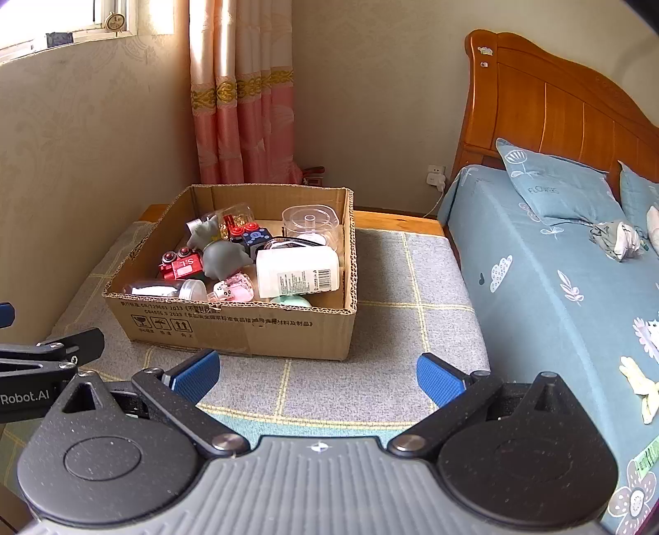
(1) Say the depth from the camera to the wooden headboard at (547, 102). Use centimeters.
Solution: Roughly 85.7 cm.
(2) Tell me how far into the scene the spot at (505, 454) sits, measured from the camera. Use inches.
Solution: The depth is 1.8 in.
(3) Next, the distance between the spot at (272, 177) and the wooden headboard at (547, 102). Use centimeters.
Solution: About 120.8 cm apart.
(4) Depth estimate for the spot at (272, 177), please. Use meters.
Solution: Estimated at 1.024 m.
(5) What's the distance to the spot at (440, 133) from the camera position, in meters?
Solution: The spot at (440, 133) sits about 1.179 m away.
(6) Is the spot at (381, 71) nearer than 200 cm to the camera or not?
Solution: yes
